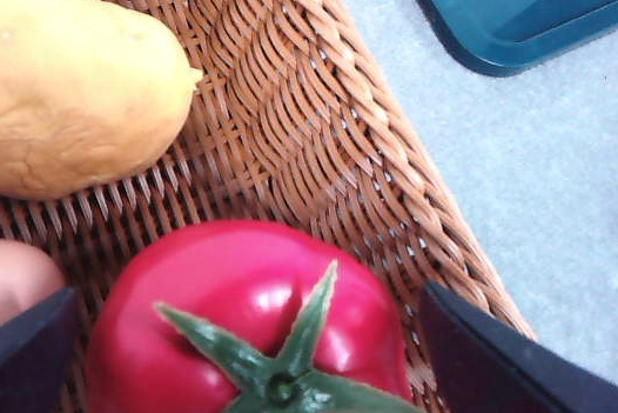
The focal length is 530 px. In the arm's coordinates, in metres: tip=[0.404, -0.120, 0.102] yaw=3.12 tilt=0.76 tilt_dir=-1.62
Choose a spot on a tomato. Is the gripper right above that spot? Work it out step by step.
Tomato: at (248, 340)
Going straight down, the gripper lands at: (255, 299)
Offset right in the image ≈ -0.002 m
Offset up in the image ≈ -0.009 m
Image right, in the arm's axes = (cos(yaw), sin(yaw)) = (cos(3.12), sin(3.12)) = (-1.000, 0.022)
Image up, in the arm's axes = (-sin(yaw), cos(yaw)) = (-0.022, -1.000)
Move = offset right × image right + offset up × image up = -0.002 × (-1.000, 0.022) + (-0.009) × (-0.022, -1.000) = (0.002, 0.009) m
Target = tip + move = (0.404, -0.120) + (0.002, 0.009) = (0.406, -0.111) m
Distance to move = √(0.002² + 0.009²) = 0.009 m
Lined up (within 0.02 m)? 0.009 < 0.02, so yes
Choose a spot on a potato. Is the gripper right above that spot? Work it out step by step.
Potato: at (25, 88)
Going straight down, the gripper lands at: (255, 299)
Offset right in the image ≈ -0.061 m
Offset up in the image ≈ 0.055 m
Image right, in the arm's axes = (cos(yaw), sin(yaw)) = (cos(3.12), sin(3.12)) = (-1.000, 0.022)
Image up, in the arm's axes = (-sin(yaw), cos(yaw)) = (-0.022, -1.000)
Move = offset right × image right + offset up × image up = -0.061 × (-1.000, 0.022) + 0.055 × (-0.022, -1.000) = (0.060, -0.056) m
Target = tip + move = (0.404, -0.120) + (0.060, -0.056) = (0.464, -0.176) m
Distance to move = √(0.060² + (-0.056)²) = 0.082 m
Lined up (within 0.02 m)? 0.082 ≥ 0.02, so no
